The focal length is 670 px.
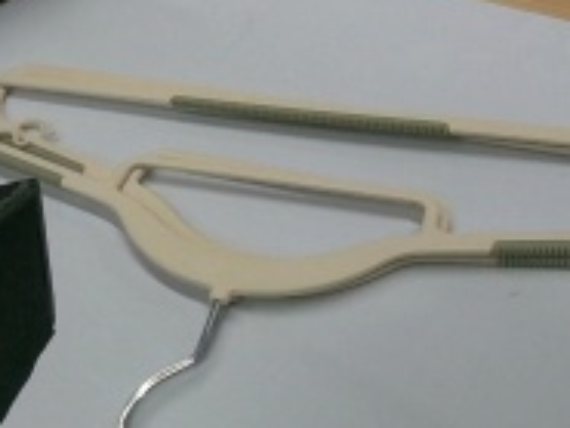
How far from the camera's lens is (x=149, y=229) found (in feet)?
0.998

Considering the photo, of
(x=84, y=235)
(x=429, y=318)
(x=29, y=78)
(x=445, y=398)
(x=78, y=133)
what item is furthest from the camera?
(x=29, y=78)

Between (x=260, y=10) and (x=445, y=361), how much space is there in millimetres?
291

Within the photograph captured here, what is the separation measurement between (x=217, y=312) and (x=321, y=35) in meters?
0.222

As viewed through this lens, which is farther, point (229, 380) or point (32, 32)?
point (32, 32)

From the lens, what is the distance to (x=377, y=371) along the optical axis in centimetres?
24.6

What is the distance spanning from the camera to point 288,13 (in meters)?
0.445

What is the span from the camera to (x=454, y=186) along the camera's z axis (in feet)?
1.019

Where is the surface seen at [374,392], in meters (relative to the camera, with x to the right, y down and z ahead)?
(0.031, 0.062, 0.240)

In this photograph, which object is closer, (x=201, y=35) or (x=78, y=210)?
(x=78, y=210)

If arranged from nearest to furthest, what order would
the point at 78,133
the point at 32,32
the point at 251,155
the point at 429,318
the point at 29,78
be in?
the point at 429,318
the point at 251,155
the point at 78,133
the point at 29,78
the point at 32,32

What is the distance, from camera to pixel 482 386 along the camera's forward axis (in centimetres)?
23.8

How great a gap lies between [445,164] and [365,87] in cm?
7.7

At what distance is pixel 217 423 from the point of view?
0.237m

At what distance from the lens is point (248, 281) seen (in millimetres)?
277

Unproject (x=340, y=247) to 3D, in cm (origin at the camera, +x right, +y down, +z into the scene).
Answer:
(2.4, 1.4, 28.9)

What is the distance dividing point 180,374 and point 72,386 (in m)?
0.040

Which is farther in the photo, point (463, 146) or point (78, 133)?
point (78, 133)

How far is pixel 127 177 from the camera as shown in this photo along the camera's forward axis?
331 millimetres

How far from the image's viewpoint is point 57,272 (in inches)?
11.59

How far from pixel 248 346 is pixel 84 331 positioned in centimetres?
6.6

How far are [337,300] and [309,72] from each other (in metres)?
0.168

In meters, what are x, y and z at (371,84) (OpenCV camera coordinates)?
(0.049, -0.074, 0.376)
